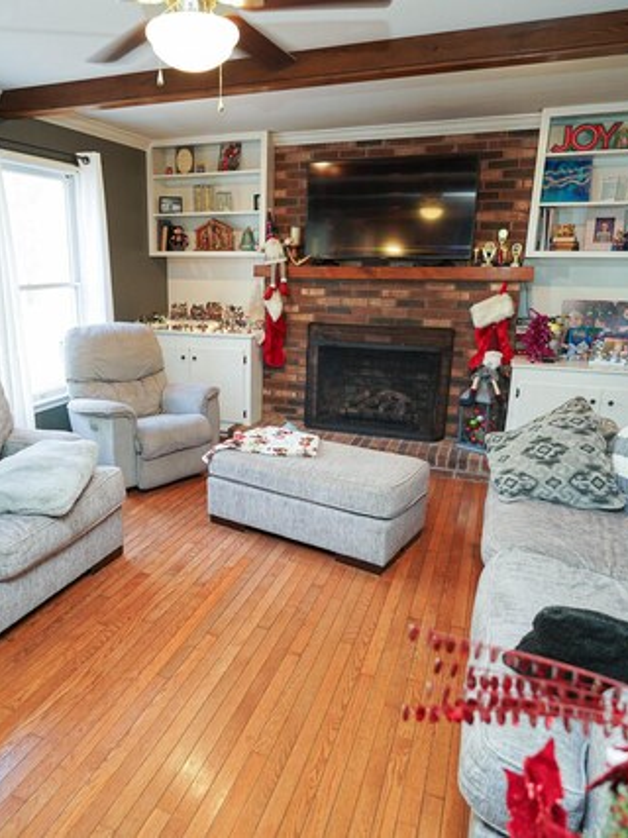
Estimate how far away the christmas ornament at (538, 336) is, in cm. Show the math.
Edges: (534, 310), (534, 362)
True span ≈ 35.9 cm
Apparent span = 362 − 310 = 52 px
Focal length ≈ 590 px
Depth = focal length × true span ÷ apparent span = 590 × 35.9 ÷ 52 = 407.3 cm
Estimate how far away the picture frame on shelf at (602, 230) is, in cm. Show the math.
Edges: (581, 230), (623, 230)
True span ≈ 28.2 cm
Apparent span = 623 − 581 = 42 px
Depth = focal length × true span ÷ apparent span = 590 × 28.2 ÷ 42 = 396.1 cm
